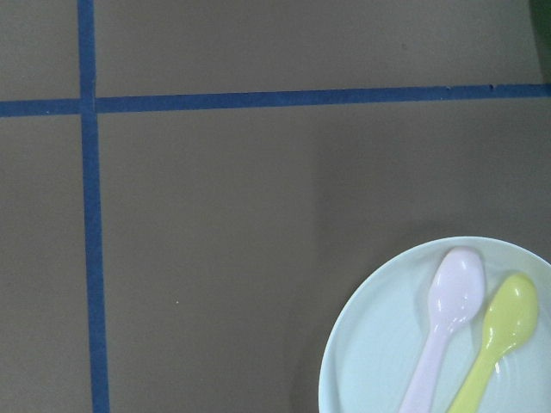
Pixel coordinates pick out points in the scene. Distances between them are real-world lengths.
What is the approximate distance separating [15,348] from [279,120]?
21.7 cm

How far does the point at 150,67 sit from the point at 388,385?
255 millimetres

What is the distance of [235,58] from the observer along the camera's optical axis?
261 mm

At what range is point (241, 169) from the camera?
259 mm

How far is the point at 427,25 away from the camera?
0.896 ft

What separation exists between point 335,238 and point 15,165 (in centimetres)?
20.6

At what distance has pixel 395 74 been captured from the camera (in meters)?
0.270

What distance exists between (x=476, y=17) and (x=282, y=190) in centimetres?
18.1

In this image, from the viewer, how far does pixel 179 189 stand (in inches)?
10.04

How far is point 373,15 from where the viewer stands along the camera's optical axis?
0.270 metres

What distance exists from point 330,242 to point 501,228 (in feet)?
0.391

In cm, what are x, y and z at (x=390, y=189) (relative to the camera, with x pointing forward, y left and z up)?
(26.7, -7.7, 1.2)

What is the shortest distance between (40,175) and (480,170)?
0.942 feet

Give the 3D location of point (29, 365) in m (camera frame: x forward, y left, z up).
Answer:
(0.243, 0.150, -0.096)

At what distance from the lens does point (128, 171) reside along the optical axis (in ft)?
0.829

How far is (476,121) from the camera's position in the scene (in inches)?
10.76

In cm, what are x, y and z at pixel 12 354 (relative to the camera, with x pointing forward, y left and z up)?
(24.2, 16.1, -9.0)

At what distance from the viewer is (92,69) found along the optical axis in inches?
9.96
